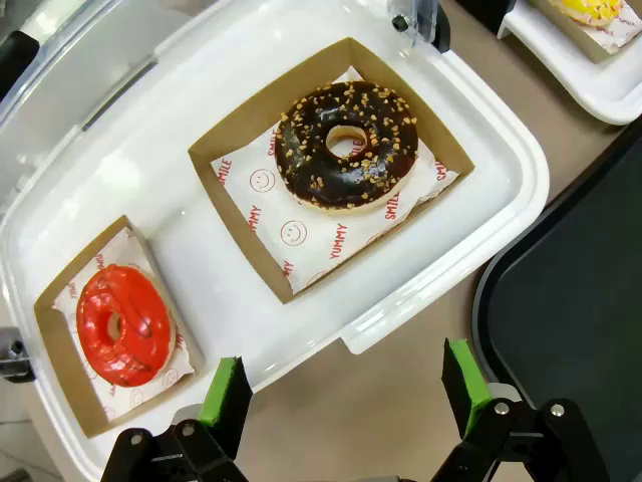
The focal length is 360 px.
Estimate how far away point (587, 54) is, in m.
0.214
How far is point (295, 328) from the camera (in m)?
0.230
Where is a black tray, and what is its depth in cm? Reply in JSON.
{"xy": [558, 303], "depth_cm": 21.4}
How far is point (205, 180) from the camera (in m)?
0.239
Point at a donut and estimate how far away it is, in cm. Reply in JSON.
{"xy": [366, 110], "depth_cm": 21.7}
